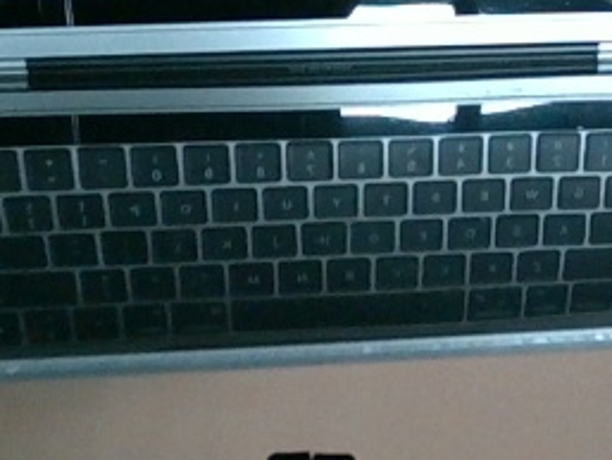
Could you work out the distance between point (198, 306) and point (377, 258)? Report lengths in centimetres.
3.9 centimeters.
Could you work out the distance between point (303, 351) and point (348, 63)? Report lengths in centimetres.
18.9 centimeters.
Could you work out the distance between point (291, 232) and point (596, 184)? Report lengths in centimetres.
7.8 centimeters.
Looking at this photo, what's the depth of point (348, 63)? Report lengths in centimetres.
32.8 centimeters.
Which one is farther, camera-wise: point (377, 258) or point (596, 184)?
Point (596, 184).
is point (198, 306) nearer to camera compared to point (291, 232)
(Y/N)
Y.
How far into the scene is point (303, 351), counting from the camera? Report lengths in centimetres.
15.8 centimeters.
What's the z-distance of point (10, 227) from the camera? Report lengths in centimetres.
21.7 centimeters.
